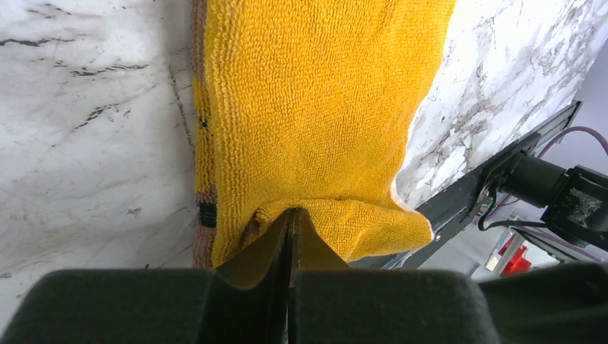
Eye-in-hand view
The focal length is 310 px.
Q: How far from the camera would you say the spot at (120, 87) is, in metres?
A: 0.085 metres.
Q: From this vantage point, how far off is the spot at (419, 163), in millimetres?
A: 245 millimetres.
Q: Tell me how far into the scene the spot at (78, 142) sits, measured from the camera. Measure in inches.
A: 3.3 inches.
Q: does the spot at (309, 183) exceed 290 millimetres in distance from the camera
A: No.
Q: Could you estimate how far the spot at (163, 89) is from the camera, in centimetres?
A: 9.3 centimetres.
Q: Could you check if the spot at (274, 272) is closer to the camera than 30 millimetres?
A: No.
